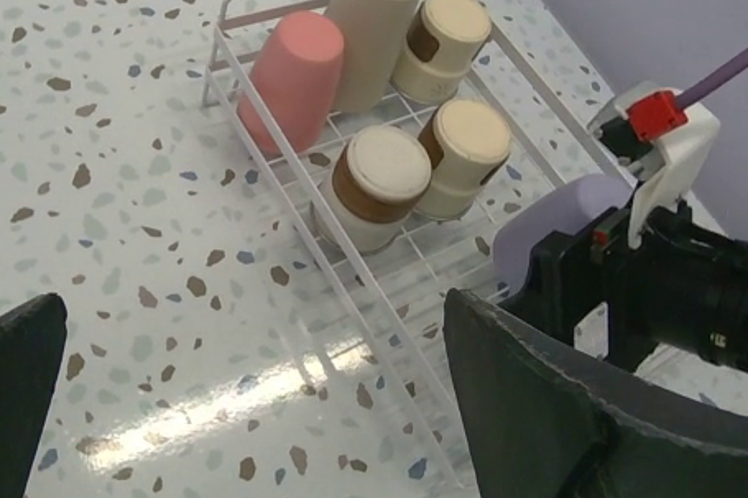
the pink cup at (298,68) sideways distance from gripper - Right: 15 mm
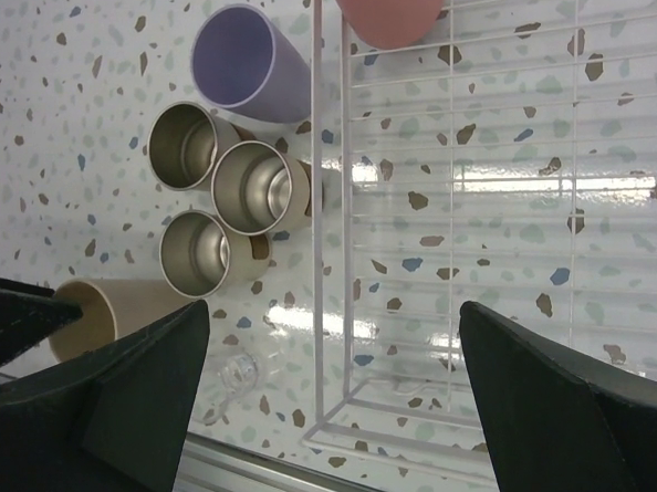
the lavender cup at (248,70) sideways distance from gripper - Left: 78 mm
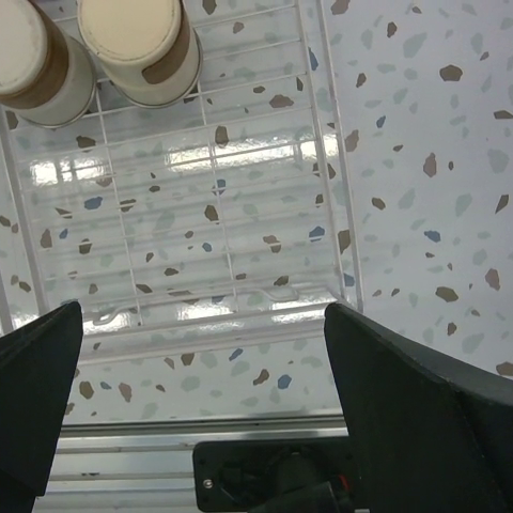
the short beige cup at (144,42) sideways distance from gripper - Left: 36 mm
